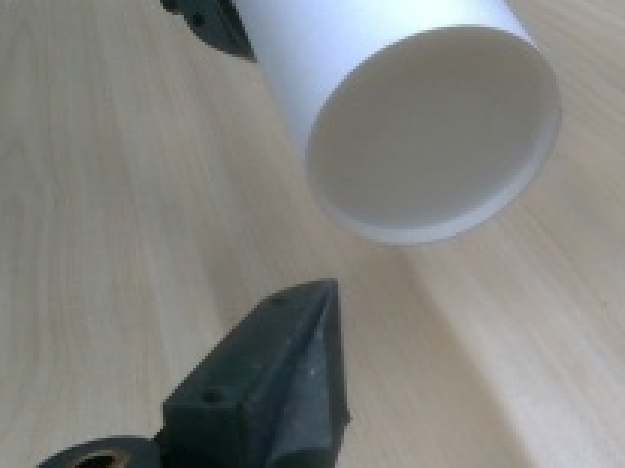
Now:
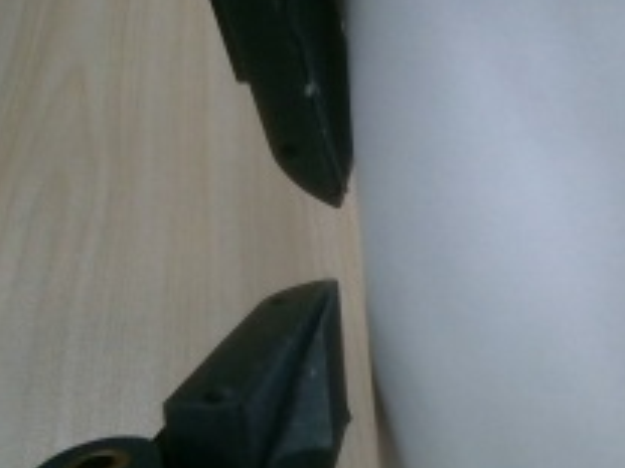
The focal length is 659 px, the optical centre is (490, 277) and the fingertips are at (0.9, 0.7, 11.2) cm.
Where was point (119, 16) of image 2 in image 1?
[43, 98]
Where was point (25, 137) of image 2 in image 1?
out of view
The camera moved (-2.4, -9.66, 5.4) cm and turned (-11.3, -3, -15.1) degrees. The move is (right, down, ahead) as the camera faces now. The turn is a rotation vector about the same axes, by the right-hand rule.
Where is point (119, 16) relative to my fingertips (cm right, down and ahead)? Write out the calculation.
Same point in image 1: (43, 98)
Lens distortion: small
With the camera's turn undone = (43, 98) rotated by (11.3, 3, 15.1) degrees = (135, -159)
Parallax in y = -159 - 16 = -175 px
Pixels from centre = -159 - 277 = -436 px
Depth = (focal length * move down - pixels from centre * move ahead) / parallax = (659 * (-9.66) - (-436) * 5.4) / (-175) = (-6365.94 - (-2354.4)) / (-175) = -4011.54 / (-175) = 22.9 cm
Right of the camera ~ -13.0 cm
Down from the camera ~ -9.2 cm
From the fingertips = (right, down, depth) - fingertips = (-13.0, -9.2, 22.9) - (0.9, 0.7, 11.2) = (-13.9, -9.9, 11.7) cm
Would the fingertips close on that exact spot? no
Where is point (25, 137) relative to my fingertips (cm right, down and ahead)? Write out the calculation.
Same point in image 1: out of view, so can't triangulate
Depth ~ 20.1 cm
Right of the camera = (x - centre x) * depth / focal length = (25 - 490) * 20.1 / 659 = -14.2 cm
Down from the camera = (y - centre y) * depth / focal length = (137 - 277) * 20.1 / 659 = -4.3 cm
From the fingertips = (right, down, depth) - fingertips = (-14.2, -4.3, 20.1) - (0.9, 0.7, 11.2) = (-15.1, -5.0, 8.9) cm
Would the fingertips close on that exact spot? no
